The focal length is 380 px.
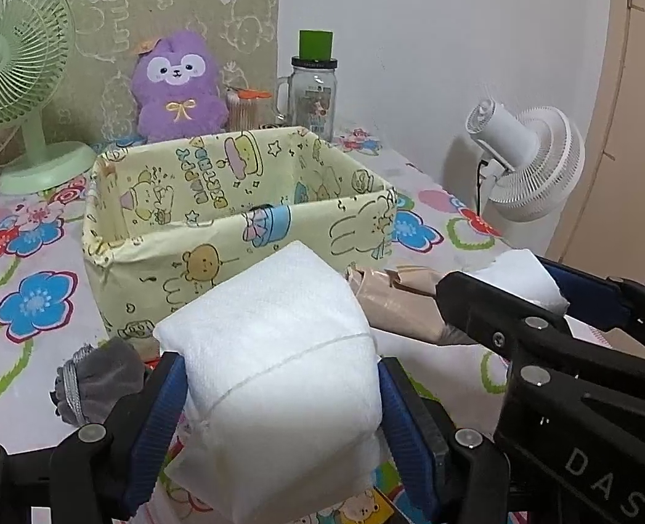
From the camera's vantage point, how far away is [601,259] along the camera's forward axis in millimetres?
1035

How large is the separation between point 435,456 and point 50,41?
0.514 meters

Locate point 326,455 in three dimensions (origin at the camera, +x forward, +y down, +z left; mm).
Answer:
(96, 54, -2)

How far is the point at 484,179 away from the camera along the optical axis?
0.774 meters

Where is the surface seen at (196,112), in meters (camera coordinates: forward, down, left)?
(0.504, -0.222, 0.181)

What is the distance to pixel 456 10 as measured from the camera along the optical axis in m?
0.676

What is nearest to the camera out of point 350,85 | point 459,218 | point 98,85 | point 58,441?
point 58,441

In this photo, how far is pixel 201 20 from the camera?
1.744 ft

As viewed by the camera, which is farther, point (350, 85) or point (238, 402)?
point (350, 85)

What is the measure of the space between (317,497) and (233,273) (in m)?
0.138

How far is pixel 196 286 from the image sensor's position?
0.672 ft

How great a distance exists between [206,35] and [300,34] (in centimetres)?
17.9

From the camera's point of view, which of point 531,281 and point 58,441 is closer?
point 531,281

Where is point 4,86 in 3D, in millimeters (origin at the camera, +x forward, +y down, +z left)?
(293, -214, 370)

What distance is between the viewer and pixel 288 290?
12.3 centimetres

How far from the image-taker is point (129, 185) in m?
0.293

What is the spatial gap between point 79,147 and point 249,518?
0.607m

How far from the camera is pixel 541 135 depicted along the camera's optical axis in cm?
71.1

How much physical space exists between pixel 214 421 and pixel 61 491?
2.04 inches

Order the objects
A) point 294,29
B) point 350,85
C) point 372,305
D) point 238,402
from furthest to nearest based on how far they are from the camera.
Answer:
point 350,85 → point 294,29 → point 372,305 → point 238,402

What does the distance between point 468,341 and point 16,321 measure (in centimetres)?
32.2

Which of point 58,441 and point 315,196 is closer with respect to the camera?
point 58,441

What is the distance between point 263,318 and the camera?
0.115 meters
